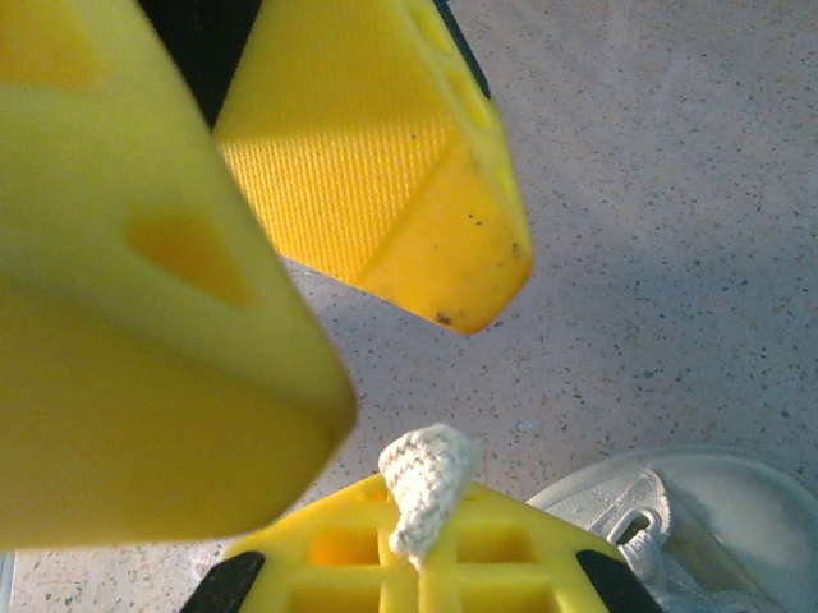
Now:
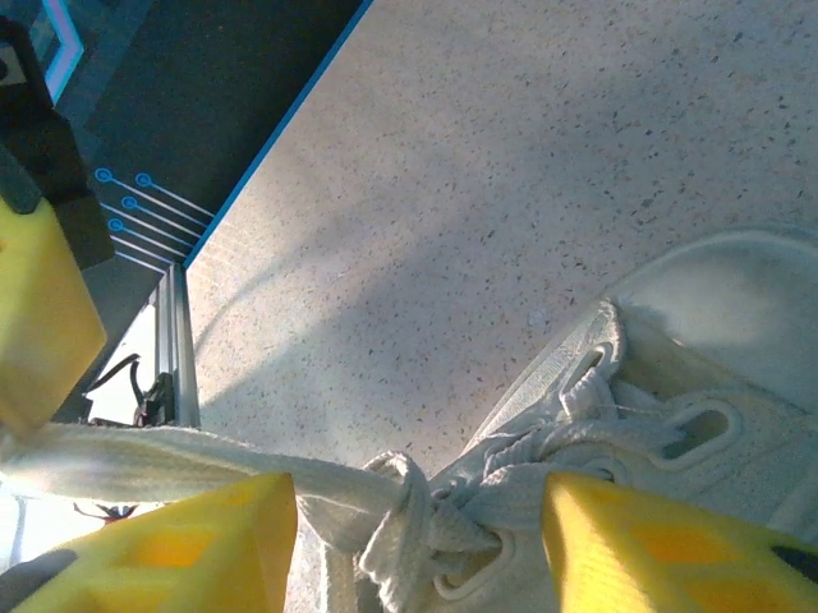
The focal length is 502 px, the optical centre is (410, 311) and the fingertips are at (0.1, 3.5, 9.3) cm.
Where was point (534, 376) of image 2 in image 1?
[566, 505]
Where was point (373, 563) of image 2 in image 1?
out of view
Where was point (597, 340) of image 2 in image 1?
[641, 502]
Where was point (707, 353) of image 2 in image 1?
[742, 559]
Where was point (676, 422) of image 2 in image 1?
[721, 612]
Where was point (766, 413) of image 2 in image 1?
out of view
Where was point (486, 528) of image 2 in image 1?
out of view
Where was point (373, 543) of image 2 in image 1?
out of view
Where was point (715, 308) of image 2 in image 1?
[755, 525]
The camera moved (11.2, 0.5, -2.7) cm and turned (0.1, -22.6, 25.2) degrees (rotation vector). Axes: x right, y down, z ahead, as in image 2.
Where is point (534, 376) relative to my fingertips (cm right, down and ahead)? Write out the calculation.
Same point in image 1: (566, 505)
Lens distortion: small
Corrected for the turn = (566, 505) rotated by (-0.1, 22.6, -25.2) degrees = (922, 401)
Shift in x = 922 - 534 = 388 px
Pixels from centre = 922 - 410 = 512 px
Depth = (focal length × move right - pixels from centre × move ahead) / shift = (502 × 11.2 - 512 × (-2.7)) / 388 = (5622.4 - (-1382.4)) / 388 = 7004.8 / 388 = 18.1 cm
Right of the camera = (x - centre x) × depth / focal length = (534 - 410) × 18.1 / 502 = 4.5 cm
Down from the camera = (y - centre y) × depth / focal length = (376 - 311) × 18.1 / 502 = 2.3 cm
Offset = (right, down, depth) - fingertips = (4.5, 2.3, 18.1) - (0.1, 3.5, 9.3) = (4.4, -1.2, 8.8) cm
Would the fingertips close on that exact spot? no
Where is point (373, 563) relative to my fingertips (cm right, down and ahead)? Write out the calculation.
Same point in image 1: out of view, so can't triangulate
Depth by eye ≈ 11.9 cm
Right of the camera = (x - centre x) × depth / focal length = (373 - 410) × 11.9 / 502 = -0.9 cm
Down from the camera = (y - centre y) × depth / focal length = (563 - 311) × 11.9 / 502 = 6.0 cm
Offset = (right, down, depth) - fingertips = (-0.9, 6.0, 11.9) - (0.1, 3.5, 9.3) = (-1.0, 2.5, 2.6) cm
Would the fingertips close on that exact spot? no
